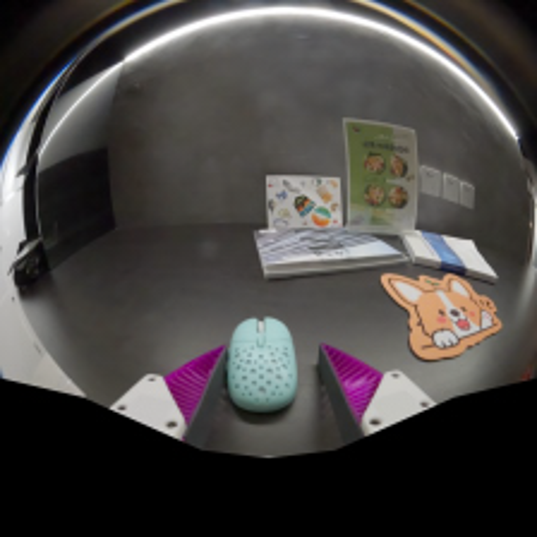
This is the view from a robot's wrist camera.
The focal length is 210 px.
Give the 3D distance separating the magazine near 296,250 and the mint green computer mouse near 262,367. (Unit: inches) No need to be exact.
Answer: 12 inches
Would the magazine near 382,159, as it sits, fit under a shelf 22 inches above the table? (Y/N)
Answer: Y
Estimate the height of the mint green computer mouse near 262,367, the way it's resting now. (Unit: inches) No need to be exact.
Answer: 2 inches
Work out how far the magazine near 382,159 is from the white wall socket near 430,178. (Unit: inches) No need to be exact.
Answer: 9 inches
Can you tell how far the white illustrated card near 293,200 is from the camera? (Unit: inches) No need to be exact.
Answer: 21 inches
